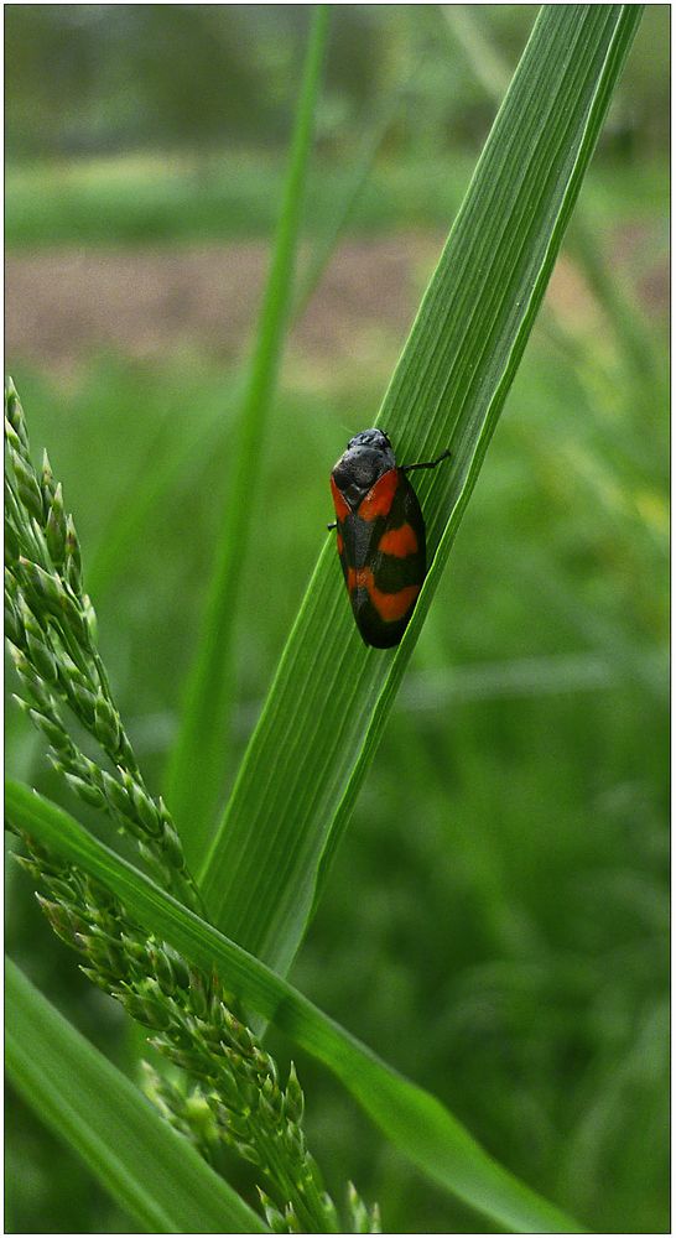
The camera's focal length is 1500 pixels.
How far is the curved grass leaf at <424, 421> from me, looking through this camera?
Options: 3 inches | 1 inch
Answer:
3 inches
